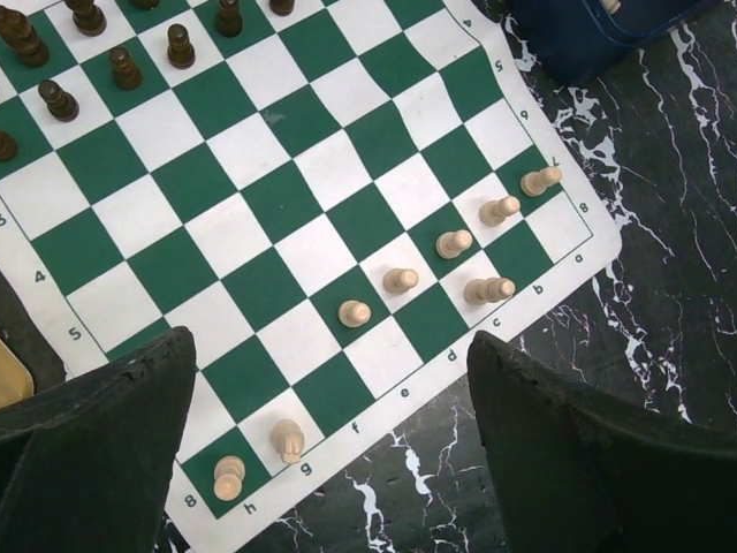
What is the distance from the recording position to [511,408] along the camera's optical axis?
0.373 ft

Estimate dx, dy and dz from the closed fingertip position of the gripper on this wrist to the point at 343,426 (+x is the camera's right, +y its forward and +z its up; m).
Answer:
(-0.003, 0.143, -0.069)

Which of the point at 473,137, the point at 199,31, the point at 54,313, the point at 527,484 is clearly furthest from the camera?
the point at 473,137

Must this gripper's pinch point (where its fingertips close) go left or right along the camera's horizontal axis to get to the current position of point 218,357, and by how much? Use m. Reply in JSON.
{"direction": "left", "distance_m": 0.074}

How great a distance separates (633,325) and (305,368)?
0.742 ft

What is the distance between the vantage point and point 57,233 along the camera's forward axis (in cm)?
26.2

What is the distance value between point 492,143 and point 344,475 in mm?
229

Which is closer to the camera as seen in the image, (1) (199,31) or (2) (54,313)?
(2) (54,313)

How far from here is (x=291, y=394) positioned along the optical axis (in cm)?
28.6

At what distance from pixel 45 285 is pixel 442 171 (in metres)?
0.24

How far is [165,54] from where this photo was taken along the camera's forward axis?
0.936ft

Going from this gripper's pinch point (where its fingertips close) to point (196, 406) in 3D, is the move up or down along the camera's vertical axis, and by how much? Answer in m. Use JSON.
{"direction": "down", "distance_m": 0.053}

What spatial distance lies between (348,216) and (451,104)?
4.06 inches

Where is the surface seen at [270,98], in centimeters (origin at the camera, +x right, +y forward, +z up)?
(-6.0, 29.8, 10.8)

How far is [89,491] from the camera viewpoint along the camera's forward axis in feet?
0.27

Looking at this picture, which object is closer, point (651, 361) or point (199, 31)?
point (199, 31)

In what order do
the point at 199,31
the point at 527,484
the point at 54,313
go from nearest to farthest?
the point at 527,484 < the point at 54,313 < the point at 199,31

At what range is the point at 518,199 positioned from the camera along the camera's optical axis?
0.33m

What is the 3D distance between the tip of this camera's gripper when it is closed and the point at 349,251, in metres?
0.16

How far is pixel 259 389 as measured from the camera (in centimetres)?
28.1

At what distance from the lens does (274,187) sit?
294mm

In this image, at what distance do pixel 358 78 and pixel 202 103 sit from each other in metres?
0.10

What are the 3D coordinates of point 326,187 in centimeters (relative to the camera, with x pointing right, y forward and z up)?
(-2.6, 30.2, 5.4)

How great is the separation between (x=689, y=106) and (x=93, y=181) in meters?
0.41

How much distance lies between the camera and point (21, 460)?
0.06 metres

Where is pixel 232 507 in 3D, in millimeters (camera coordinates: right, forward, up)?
(-77, 272, -129)
